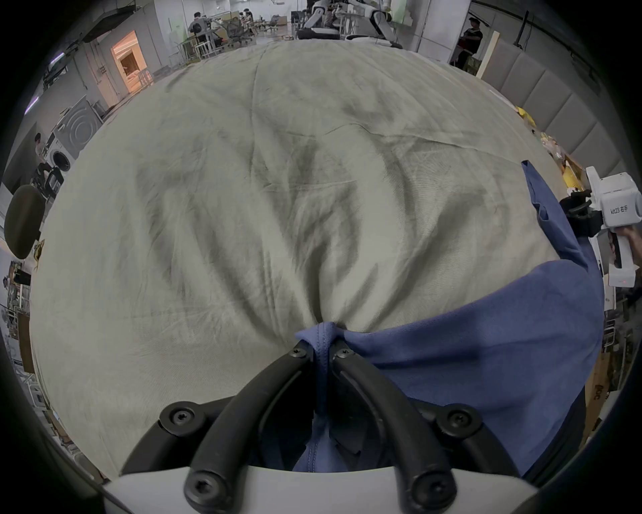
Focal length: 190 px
**Does the surface at <261, 147> sit beyond the 0.26 m mark from the camera? True or false?**
False

**Range to the surface at <170, 295> in meters? Round it.**
0.09 m

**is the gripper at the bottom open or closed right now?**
closed on some fabric

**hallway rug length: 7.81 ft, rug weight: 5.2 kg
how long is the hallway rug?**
7.81 ft

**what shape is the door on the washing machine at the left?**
round

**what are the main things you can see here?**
black gripper fingers, blue cloth, beige sheet, white robot part, front-loading washer

**Let me know the depth of the shirt near <469, 347>. Give it in meters. Round it.**
0.09 m

